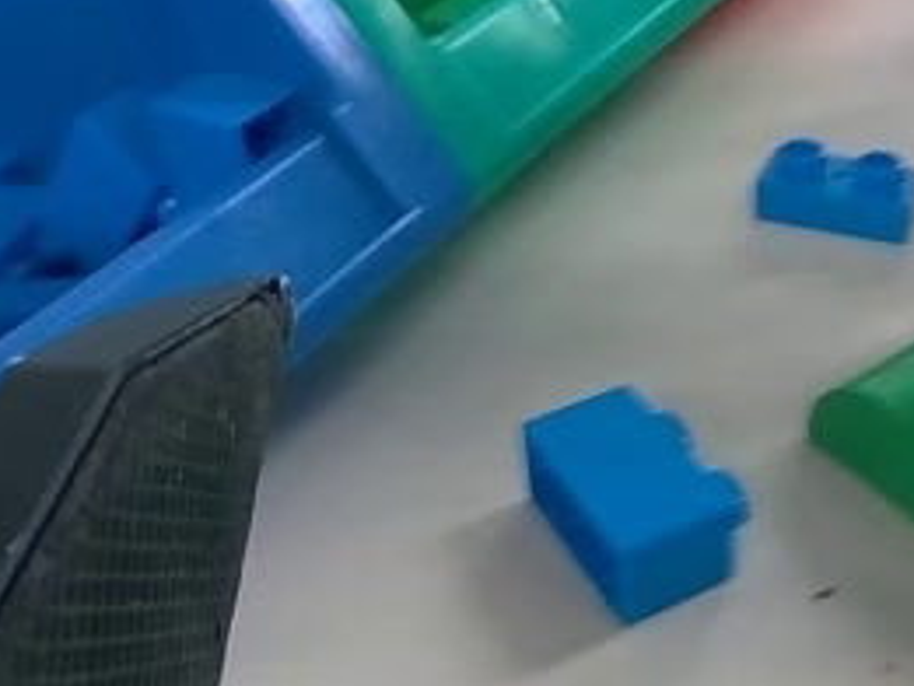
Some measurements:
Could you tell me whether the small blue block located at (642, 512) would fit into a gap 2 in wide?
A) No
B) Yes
B) Yes
